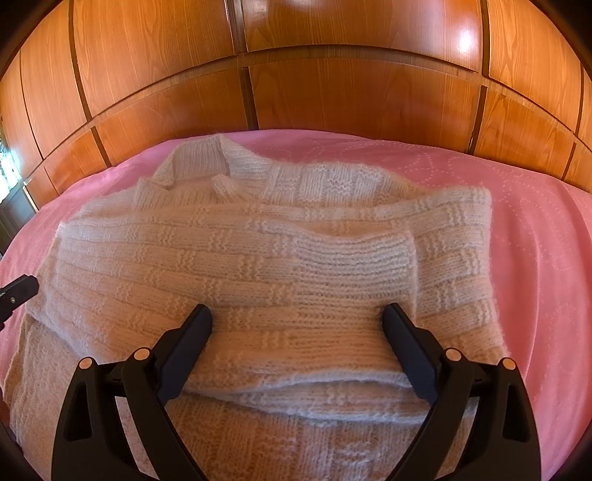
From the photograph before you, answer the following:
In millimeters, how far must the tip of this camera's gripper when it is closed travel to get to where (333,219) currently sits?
58

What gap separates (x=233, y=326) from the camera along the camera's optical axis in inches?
4.24

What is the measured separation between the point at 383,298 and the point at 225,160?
0.557 feet

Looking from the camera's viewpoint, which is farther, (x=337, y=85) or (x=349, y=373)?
(x=337, y=85)

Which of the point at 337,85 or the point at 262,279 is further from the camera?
the point at 337,85

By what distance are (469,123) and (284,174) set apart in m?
0.344

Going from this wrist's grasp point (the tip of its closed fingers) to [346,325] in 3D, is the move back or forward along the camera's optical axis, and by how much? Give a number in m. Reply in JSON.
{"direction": "back", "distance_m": 0.025}

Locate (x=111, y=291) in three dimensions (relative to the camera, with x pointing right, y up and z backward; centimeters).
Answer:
(-13.1, -3.4, -12.3)

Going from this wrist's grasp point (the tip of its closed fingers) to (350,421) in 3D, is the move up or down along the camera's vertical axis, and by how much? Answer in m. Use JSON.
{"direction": "down", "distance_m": 0.044}

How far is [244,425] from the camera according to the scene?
0.077 m

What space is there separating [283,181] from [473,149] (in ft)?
1.203

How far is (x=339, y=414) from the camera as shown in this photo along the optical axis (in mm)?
77

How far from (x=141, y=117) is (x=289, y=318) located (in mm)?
452

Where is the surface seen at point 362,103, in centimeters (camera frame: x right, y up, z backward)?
(10.2, 20.7, -27.5)

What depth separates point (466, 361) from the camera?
5.5cm

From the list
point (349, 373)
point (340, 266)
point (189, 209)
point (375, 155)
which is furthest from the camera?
point (375, 155)

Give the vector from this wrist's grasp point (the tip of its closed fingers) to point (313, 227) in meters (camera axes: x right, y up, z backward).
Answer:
(0.011, 0.047, -0.008)

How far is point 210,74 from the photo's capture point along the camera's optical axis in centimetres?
26.5

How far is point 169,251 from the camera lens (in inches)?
5.50

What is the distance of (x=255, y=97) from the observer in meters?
0.290

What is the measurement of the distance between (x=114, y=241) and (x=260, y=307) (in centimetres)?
15.1

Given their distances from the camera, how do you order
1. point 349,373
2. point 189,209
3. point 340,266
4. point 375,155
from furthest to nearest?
point 375,155, point 189,209, point 340,266, point 349,373

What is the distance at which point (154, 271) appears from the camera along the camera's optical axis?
0.132 meters

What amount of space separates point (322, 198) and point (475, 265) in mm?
109

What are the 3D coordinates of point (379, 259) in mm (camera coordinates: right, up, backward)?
(46, -8, -115)

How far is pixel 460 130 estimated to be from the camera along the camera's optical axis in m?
0.265

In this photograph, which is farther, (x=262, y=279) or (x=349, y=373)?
(x=262, y=279)
